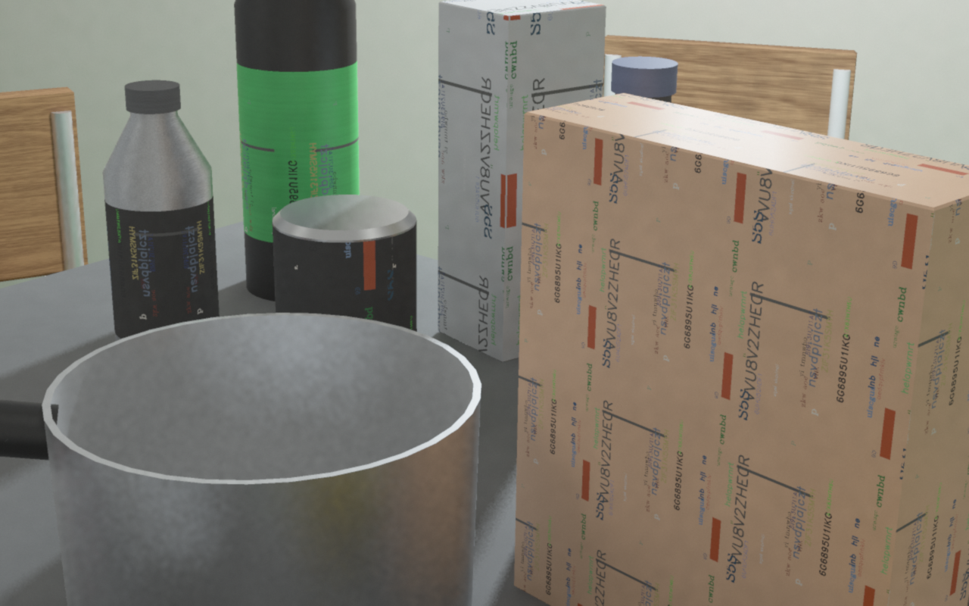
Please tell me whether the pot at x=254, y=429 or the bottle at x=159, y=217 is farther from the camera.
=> bottle
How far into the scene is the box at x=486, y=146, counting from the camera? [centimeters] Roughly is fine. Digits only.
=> 84
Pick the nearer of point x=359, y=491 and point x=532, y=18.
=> point x=359, y=491
